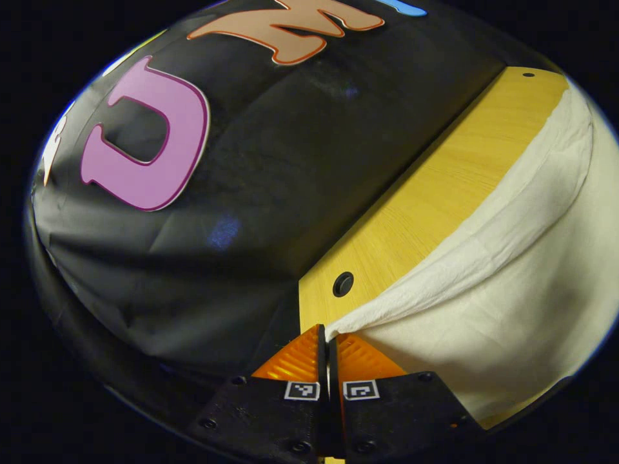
The range from the camera to the yellow wooden table near (434, 193) is 0.284 metres.
Straight-line distance, the yellow wooden table near (434, 193) to the surface at (389, 258): 0.141 metres.
The range from the camera to the surface at (226, 357) is 0.433 metres.
